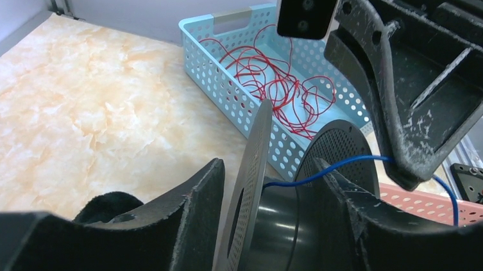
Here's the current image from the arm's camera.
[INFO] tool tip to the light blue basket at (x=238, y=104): 0.237 m
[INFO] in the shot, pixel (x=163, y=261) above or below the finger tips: below
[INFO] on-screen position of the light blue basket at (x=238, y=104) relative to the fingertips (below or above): above
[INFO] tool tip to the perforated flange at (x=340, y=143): 0.080 m
